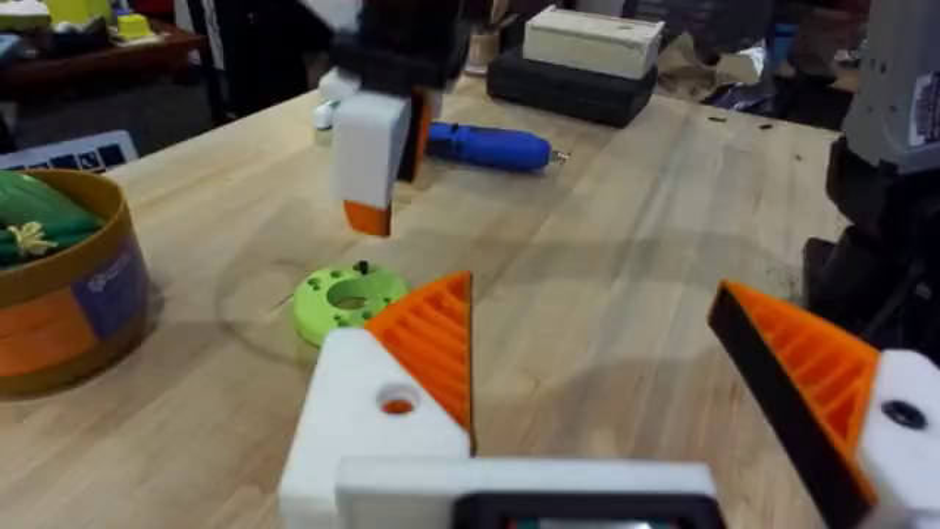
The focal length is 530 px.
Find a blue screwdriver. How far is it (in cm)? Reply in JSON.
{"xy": [504, 149], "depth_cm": 61.9}
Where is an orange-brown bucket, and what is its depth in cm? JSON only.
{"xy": [74, 296], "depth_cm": 32.0}
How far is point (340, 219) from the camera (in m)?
0.535
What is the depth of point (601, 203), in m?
0.593
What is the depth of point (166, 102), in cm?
311.7
